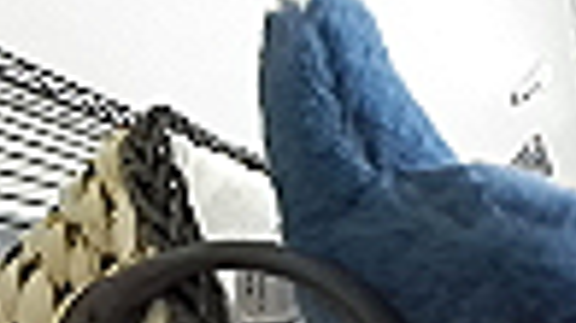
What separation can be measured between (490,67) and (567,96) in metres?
0.561

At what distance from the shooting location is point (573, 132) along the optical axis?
1913 millimetres

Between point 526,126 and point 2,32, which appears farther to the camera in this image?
point 526,126

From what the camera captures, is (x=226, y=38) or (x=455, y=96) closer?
(x=226, y=38)

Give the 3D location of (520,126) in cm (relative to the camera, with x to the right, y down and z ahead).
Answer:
(71.1, -10.7, 160.1)

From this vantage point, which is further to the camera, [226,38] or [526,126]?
[526,126]

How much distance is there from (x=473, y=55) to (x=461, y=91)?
0.302 ft

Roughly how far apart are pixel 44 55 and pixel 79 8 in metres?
0.073

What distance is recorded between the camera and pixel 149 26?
2.444ft

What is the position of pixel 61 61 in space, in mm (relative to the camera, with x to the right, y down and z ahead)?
(-287, -125, 700)

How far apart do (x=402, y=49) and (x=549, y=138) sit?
1006 millimetres

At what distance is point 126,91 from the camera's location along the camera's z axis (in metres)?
0.779

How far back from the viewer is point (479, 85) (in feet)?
4.312

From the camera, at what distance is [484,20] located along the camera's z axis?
1168 mm

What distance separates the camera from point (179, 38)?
78.2 cm

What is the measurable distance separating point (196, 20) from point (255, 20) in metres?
0.098

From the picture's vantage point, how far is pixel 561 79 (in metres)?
1.585

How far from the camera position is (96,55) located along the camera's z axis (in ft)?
2.370

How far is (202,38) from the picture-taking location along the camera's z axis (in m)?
0.803

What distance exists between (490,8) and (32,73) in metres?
0.925

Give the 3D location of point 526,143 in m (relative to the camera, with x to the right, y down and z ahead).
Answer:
(0.779, -0.057, 1.705)
